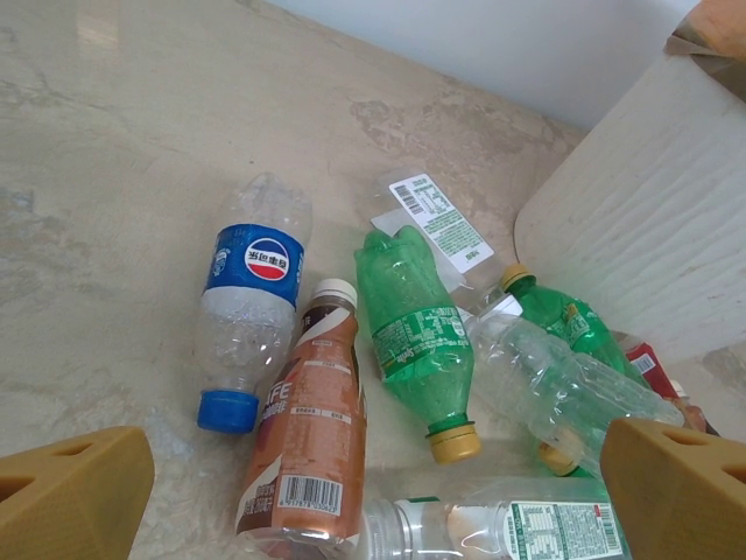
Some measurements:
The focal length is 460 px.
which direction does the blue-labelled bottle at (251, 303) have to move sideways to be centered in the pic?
right
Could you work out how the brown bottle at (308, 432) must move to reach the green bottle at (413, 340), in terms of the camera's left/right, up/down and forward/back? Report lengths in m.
right by 0.057 m, up by 0.036 m, forward by 0.064 m
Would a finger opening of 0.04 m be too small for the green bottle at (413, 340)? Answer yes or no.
yes
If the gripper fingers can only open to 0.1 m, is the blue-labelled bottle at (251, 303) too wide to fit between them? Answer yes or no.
no
